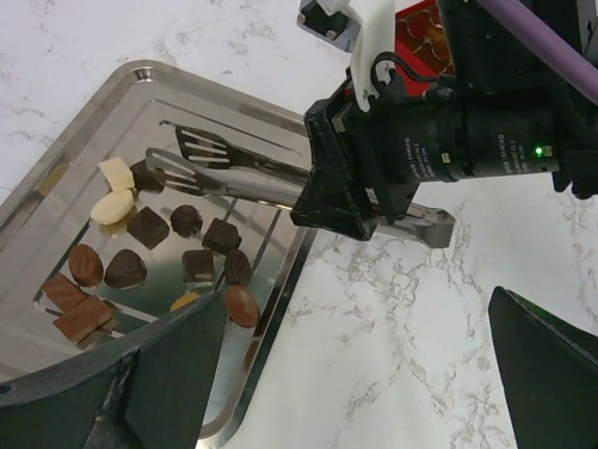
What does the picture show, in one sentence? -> A robot gripper is holding metal tongs above a tray of dark, milk and white chocolates on a marble-patterned surface.
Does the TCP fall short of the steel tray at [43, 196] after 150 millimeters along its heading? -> yes
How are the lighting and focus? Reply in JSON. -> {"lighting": "fairly even", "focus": "mostly clear, slightly soft"}
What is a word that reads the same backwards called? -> A palindrome
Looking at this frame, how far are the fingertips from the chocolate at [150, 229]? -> around 320 millimeters
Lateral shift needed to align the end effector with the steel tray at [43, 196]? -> left 283 millimeters
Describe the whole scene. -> A black robot gripper holds a pair of metal tongs over a shiny metal tray of assorted chocolates. The tray rests on a white, marble-patterned surface with grey veins. Part of a red container shows at the top, and two dark gripper fingers reach in from the bottom corners.
